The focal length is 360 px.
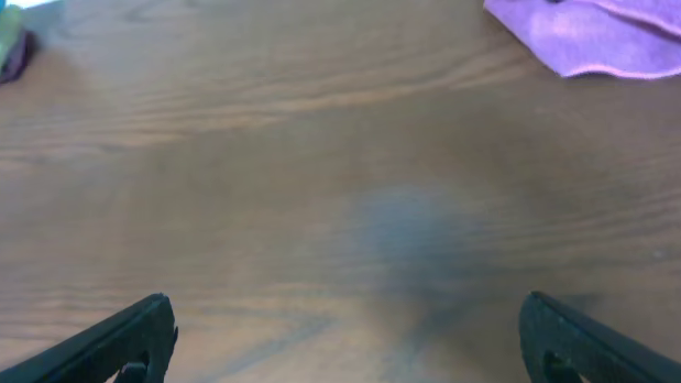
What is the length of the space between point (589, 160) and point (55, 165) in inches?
18.96

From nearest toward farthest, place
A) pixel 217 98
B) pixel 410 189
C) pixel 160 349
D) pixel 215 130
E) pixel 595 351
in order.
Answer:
1. pixel 595 351
2. pixel 160 349
3. pixel 410 189
4. pixel 215 130
5. pixel 217 98

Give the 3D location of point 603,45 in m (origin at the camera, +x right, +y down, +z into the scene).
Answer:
(0.203, -0.112, 0.272)

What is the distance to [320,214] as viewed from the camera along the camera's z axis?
10.64 inches

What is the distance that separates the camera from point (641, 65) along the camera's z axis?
0.860ft

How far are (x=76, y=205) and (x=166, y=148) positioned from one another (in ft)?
0.32

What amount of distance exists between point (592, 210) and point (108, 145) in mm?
426

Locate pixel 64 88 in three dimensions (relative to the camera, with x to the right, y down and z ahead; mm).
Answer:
(-338, -126, 433)

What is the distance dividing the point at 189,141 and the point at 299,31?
17.0 cm

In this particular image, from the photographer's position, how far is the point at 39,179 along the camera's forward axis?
358mm

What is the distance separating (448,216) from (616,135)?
0.442 ft

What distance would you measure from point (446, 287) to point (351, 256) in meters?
0.07

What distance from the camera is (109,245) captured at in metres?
0.30

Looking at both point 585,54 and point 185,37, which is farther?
point 185,37

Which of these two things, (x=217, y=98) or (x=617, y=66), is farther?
(x=217, y=98)

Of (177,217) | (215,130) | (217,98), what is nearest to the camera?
(177,217)

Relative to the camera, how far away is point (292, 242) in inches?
10.37

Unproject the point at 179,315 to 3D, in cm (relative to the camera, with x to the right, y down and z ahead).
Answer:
(-11.5, 8.8, 25.3)

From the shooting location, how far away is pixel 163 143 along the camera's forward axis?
0.35 metres

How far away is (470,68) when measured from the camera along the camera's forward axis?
312mm

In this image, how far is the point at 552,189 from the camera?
24.2cm

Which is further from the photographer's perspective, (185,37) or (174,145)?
(185,37)

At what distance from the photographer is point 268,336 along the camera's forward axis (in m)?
0.23
